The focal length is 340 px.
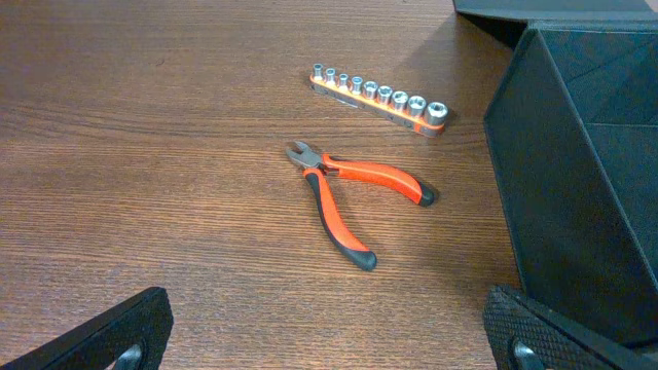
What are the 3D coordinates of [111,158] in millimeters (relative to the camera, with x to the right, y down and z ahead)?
(-170, -21, 257)

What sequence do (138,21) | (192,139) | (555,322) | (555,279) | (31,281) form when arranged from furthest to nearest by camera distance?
(138,21) → (192,139) → (31,281) → (555,279) → (555,322)

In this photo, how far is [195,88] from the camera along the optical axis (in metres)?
0.30

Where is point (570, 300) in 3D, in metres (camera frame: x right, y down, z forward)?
(0.116, 0.055, 0.160)

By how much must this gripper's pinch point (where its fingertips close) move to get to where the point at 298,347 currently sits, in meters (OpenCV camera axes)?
(-0.016, 0.055, 0.087)

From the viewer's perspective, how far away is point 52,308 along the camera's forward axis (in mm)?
195

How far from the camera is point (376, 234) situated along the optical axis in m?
0.22

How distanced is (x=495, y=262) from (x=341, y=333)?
104mm

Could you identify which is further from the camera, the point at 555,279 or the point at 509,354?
the point at 555,279

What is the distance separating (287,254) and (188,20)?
0.30m

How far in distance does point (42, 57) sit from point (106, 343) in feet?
1.28

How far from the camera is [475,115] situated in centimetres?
27.6

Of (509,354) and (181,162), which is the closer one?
(509,354)

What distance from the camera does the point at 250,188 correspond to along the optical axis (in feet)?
0.79

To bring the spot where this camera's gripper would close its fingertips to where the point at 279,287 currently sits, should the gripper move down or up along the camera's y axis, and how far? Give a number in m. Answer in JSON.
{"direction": "down", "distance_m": 0.027}

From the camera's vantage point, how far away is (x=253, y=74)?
0.31m

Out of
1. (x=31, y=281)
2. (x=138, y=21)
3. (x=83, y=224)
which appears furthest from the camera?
(x=138, y=21)

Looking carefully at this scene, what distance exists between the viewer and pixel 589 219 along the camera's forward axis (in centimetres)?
15.2

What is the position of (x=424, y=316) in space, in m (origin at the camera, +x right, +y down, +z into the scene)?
(0.054, 0.074, 0.190)

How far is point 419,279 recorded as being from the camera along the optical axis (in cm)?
20.2

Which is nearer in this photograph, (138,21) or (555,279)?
(555,279)

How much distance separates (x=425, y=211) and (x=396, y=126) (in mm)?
79

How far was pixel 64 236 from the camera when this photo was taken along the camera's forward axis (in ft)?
0.72

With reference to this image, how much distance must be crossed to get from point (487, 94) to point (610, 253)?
0.613 feet

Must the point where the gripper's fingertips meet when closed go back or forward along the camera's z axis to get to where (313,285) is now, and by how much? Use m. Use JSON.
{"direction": "forward", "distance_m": 0.106}

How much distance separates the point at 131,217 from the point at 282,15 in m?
0.26

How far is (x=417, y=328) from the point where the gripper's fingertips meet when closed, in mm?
114
